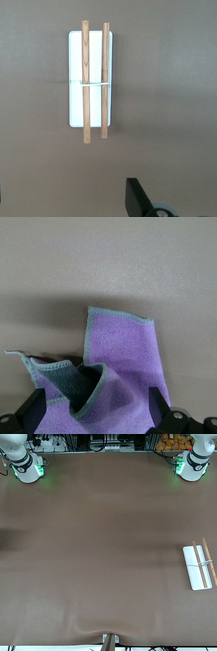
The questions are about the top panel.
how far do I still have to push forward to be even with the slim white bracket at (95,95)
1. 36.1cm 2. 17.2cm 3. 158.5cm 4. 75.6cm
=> 1.
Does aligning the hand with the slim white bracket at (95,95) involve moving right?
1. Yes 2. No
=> 1.
